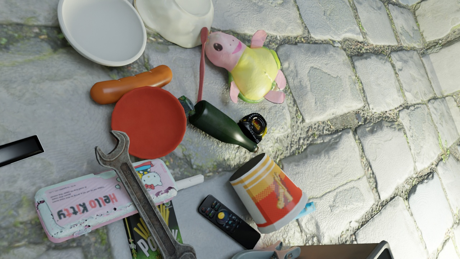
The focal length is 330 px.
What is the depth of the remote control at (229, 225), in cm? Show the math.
Opposite edges: (201, 201), (256, 244)
Actual size across the view ≈ 13.6 cm
Size in pixels = √((256 - 201)² + (244 - 201)²) = 70 px
Depth = focal length · actual size / size in pixels = 330 · 13.6 / 70 = 64.1 cm
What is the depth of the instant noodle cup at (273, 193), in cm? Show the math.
Opposite edges: (247, 161), (288, 223)
Actual size across the view ≈ 15.2 cm
Size in pixels = √((288 - 247)² + (223 - 161)²) = 74 px
Depth = focal length · actual size / size in pixels = 330 · 15.2 / 74 = 67.8 cm
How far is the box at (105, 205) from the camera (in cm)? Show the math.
Opposite edges: (39, 218), (172, 176)
Actual size across the view ≈ 20.8 cm
Size in pixels = √((172 - 39)² + (218 - 176)²) = 139 px
Depth = focal length · actual size / size in pixels = 330 · 20.8 / 139 = 49.4 cm
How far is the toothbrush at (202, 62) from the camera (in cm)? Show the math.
Opposite edges: (205, 27), (201, 100)
Actual size across the view ≈ 15.5 cm
Size in pixels = √((205 - 201)² + (100 - 27)²) = 73 px
Depth = focal length · actual size / size in pixels = 330 · 15.5 / 73 = 70.1 cm
